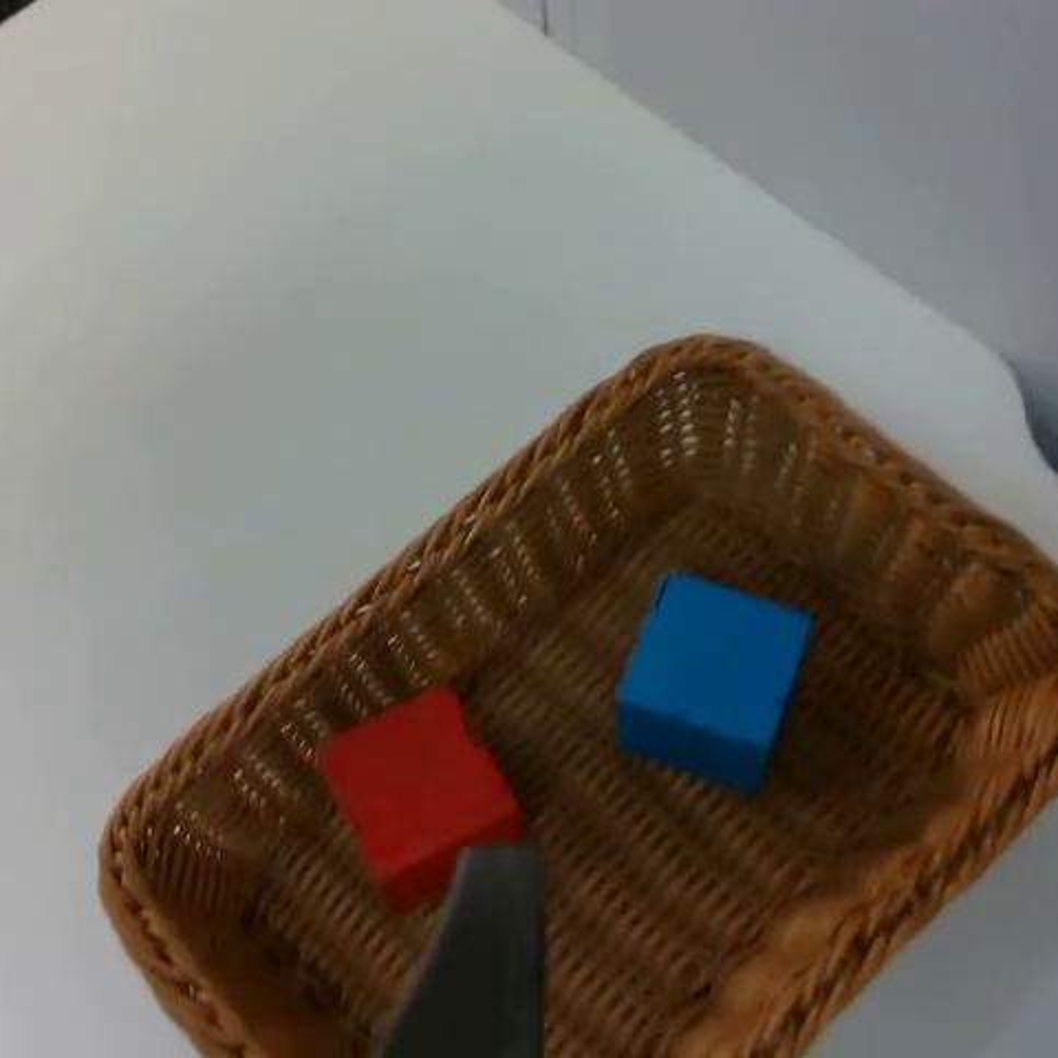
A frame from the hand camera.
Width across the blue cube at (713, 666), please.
5.0 centimeters.

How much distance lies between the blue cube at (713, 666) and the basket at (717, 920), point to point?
8.6 centimeters.

